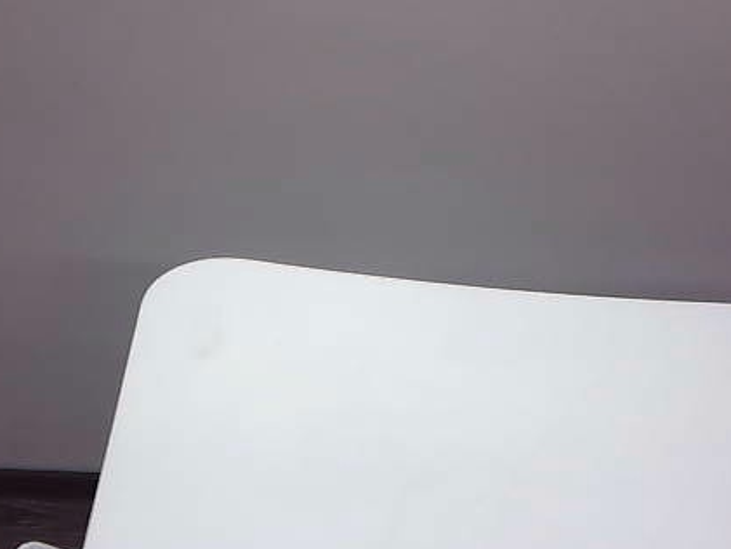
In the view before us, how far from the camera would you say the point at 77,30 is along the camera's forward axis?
0.73 m

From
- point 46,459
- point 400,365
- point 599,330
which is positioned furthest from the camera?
point 46,459

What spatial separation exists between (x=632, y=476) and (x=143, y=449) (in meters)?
0.23

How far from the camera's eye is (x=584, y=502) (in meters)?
0.36

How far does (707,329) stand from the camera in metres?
0.48

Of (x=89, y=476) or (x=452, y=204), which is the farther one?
(x=89, y=476)

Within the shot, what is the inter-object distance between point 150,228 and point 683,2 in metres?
0.57

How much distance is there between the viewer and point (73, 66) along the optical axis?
74.7 centimetres

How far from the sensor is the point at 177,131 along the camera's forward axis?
78.9cm

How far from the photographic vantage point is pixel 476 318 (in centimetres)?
46.3

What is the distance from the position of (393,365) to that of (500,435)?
0.07 metres

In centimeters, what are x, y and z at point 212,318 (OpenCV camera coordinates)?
(-8.5, 2.5, 43.5)

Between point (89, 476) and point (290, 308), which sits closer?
point (290, 308)

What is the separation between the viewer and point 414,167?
0.82 metres

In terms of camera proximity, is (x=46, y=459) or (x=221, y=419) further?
(x=46, y=459)

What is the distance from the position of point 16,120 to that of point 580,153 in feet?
1.85

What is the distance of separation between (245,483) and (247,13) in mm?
499

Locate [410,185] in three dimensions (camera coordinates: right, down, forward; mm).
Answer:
(48, -94, 835)

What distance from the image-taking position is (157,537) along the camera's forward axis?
1.052ft

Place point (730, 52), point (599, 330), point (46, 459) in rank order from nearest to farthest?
1. point (599, 330)
2. point (730, 52)
3. point (46, 459)

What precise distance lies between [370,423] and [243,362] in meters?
0.08

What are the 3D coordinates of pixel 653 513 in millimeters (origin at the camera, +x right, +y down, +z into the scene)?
(132, 109, 361)

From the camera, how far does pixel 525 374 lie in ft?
1.41
